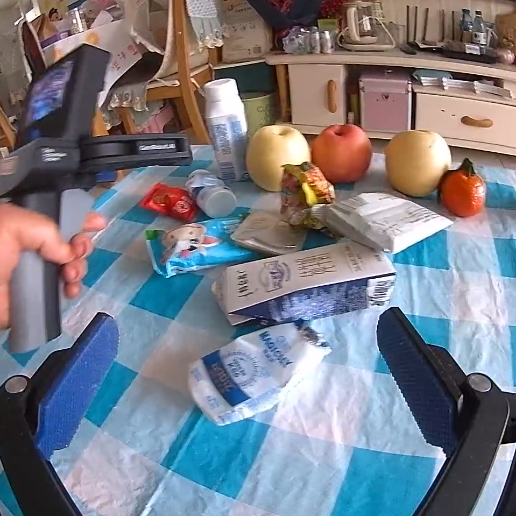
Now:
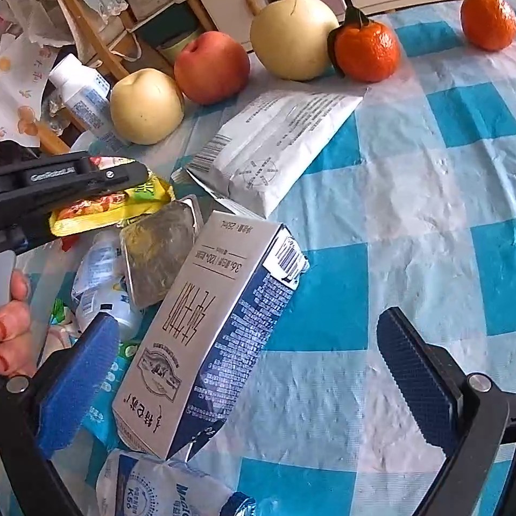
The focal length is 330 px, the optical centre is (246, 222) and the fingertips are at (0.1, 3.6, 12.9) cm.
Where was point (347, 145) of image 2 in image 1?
[440, 254]
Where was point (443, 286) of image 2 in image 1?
[491, 355]
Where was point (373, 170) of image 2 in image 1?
[456, 277]
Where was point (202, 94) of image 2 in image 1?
[332, 171]
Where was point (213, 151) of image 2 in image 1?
[354, 204]
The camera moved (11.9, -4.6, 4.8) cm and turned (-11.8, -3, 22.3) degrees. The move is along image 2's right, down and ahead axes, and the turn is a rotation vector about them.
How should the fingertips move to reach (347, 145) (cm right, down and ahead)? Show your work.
Same point in image 1: (440, 254)
Lens distortion: too large to triangulate
Estimated depth ≈ 21.1 cm
Right of the camera ≈ 6.8 cm
Down from the camera ≈ -5.2 cm
From the fingertips = (right, down, depth) - fingertips = (6.8, -5.2, 21.1) - (0.1, 3.6, 12.9) = (6.7, -8.8, 8.2) cm
Is that point where the fingertips would close? no
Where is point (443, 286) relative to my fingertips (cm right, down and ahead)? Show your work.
Same point in image 1: (491, 355)
Lens distortion: large, but it mostly cancels out here
With the camera's turn undone = (491, 355) rotated by (11.8, 3, -22.3) degrees = (531, 182)
Parallax in y = 182 - 286 = -104 px
Pixels from centre = 182 - 222 = -40 px
Depth = (focal length × move down - pixels from centre × move ahead) / parallax = (330 × (-4.6) - (-40) × 4.8) / (-104) = (-1518 - (-192)) / (-104) = -1326 / (-104) = 12.8 cm
Right of the camera ≈ 8.9 cm
Down from the camera ≈ 2.9 cm
From the fingertips = (right, down, depth) - fingertips = (8.9, 2.9, 12.8) - (0.1, 3.6, 12.9) = (8.8, -0.7, -0.1) cm
Is that point where the fingertips would close? no
